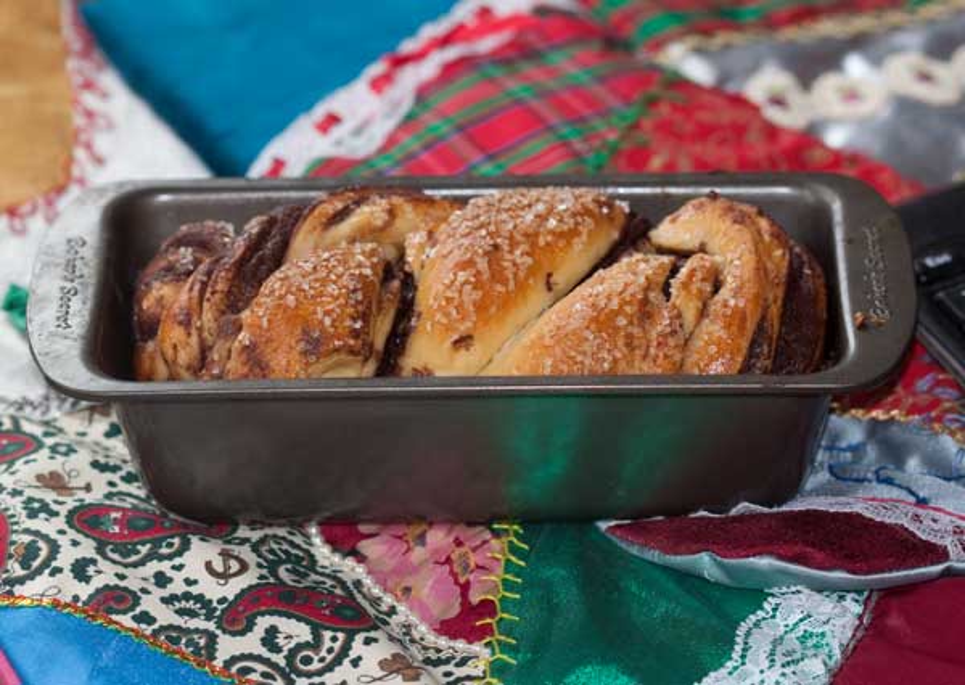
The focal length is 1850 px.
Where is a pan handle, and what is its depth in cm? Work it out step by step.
Location: (69, 293)
Edge pixels: (57, 388), (86, 190)
Apparent size = sqrt((86 - 57)^2 + (388 - 190)^2) = 200 px
Physical size ≈ 6.5 cm
Depth = focal length * physical size / apparent size = 1850 * 6.5 / 200 = 60.1 cm
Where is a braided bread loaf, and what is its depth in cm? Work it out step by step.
Location: (481, 290)
Edge pixels: (139, 295), (824, 285)
Apparent size = sqrt((824 - 139)^2 + (295 - 285)^2) = 685 px
Physical size ≈ 22.0 cm
Depth = focal length * physical size / apparent size = 1850 * 22.0 / 685 = 59.4 cm
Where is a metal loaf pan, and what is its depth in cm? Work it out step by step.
Location: (467, 418)
Edge pixels: (55, 380), (898, 360)
Apparent size = sqrt((898 - 55)^2 + (380 - 360)^2) = 843 px
Physical size ≈ 26.7 cm
Depth = focal length * physical size / apparent size = 1850 * 26.7 / 843 = 58.6 cm
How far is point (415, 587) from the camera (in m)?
0.604
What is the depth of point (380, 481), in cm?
59.4
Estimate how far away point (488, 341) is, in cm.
58.2
